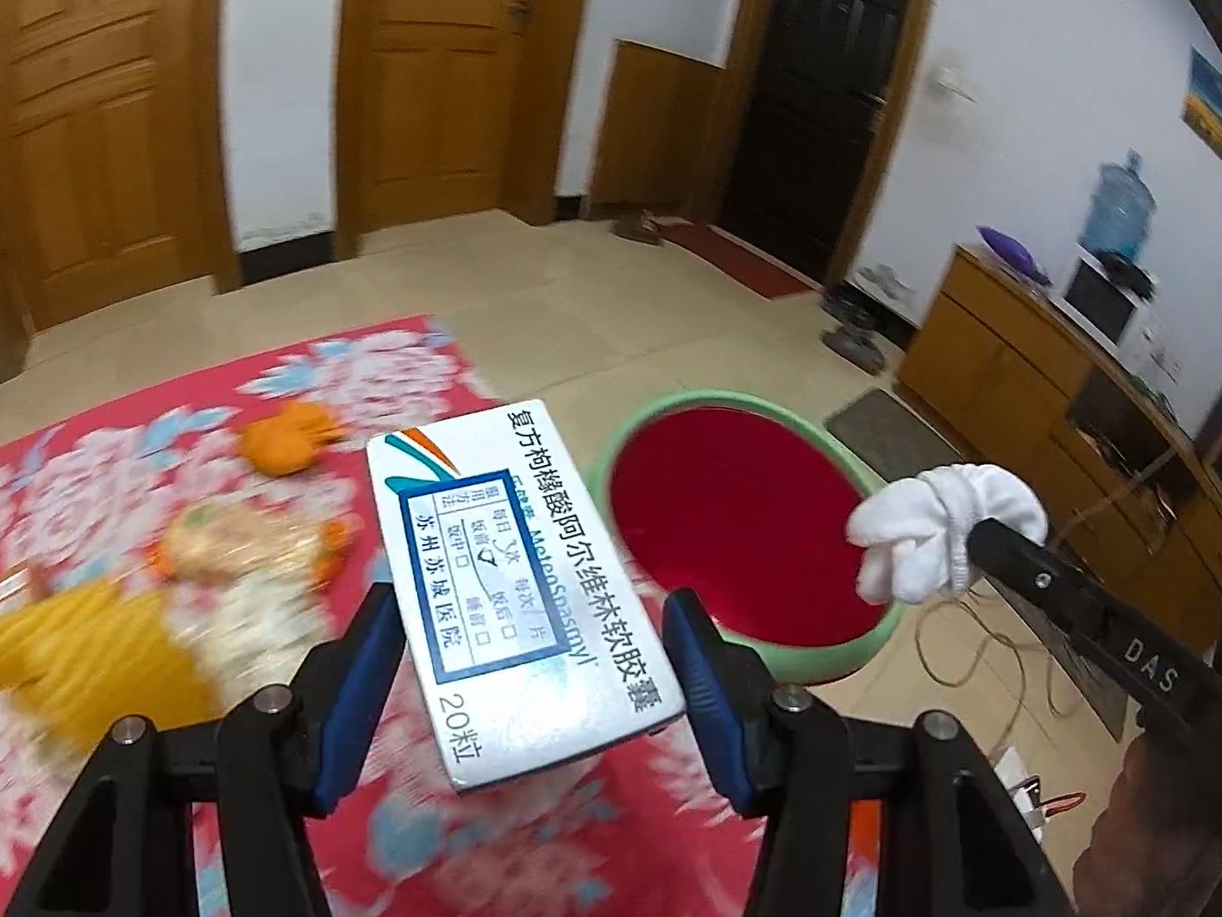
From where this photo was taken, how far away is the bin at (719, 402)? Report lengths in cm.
41.5 centimetres
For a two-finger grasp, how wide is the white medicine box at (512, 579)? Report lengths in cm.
4.8 centimetres
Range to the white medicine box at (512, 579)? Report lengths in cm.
10.9 centimetres
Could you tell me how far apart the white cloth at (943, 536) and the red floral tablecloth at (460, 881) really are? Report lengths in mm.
223 millimetres
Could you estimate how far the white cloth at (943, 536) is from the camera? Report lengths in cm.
15.1 centimetres
